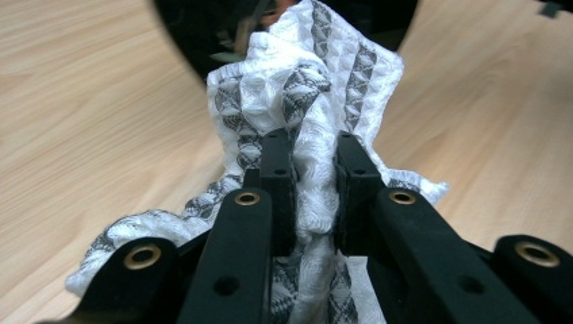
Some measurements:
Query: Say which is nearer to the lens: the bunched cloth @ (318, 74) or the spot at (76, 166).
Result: bunched cloth @ (318, 74)
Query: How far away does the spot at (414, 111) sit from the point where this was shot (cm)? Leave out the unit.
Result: 26.0
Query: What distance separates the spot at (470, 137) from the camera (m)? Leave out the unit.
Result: 0.247
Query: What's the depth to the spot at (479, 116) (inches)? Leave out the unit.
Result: 10.3
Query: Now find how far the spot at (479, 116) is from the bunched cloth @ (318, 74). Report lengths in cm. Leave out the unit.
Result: 22.5
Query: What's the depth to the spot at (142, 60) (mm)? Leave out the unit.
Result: 277
